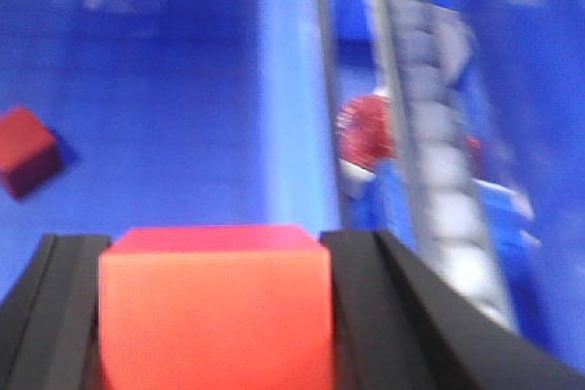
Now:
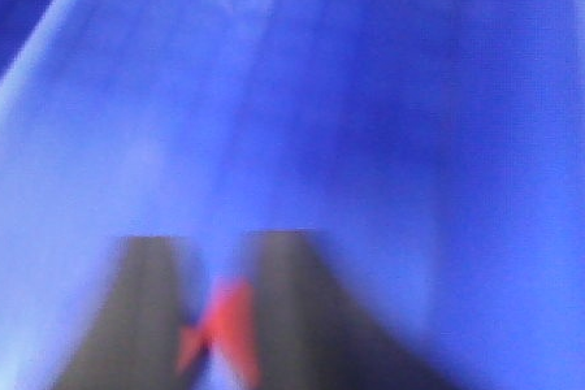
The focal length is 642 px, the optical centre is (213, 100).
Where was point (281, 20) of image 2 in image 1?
out of view
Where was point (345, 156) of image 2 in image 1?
[166, 54]
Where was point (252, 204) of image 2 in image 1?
[93, 101]
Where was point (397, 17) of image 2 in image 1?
out of view
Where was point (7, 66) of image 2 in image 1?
out of view
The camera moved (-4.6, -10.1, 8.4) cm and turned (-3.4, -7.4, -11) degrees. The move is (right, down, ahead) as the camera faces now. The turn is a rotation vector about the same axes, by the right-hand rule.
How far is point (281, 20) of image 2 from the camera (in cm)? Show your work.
Match in image 1: out of view, so can't triangulate
Estimated depth ~ 48.5 cm
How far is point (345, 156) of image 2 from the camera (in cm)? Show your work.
Match in image 1: (166, 54)
Lens distortion: small
Without the rotation = (166, 54) rotated by (3.4, 7.4, 11) degrees = (262, 15)
Shift in y = 15 - 156 = -141 px
Pixels from centre = 15 - 100 = -85 px
Depth = (focal length * move down - pixels from centre * move ahead) / shift = (642 * (-10.1) - (-85) * 8.4) / (-141) = (-6484.2 - (-714)) / (-141) = -5770.2 / (-141) = 40.9 cm
